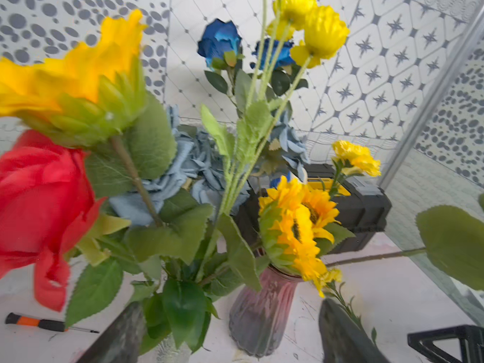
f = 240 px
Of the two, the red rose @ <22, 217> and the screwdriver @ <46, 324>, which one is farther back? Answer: The screwdriver.
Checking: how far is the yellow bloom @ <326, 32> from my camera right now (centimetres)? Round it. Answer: Approx. 23 centimetres.
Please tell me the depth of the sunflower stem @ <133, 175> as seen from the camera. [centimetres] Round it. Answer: Approx. 17 centimetres.
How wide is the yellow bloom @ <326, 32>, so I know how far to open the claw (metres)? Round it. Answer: Approx. 0.04 metres.
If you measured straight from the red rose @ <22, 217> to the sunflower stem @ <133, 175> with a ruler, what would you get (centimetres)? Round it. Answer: Approx. 6 centimetres.
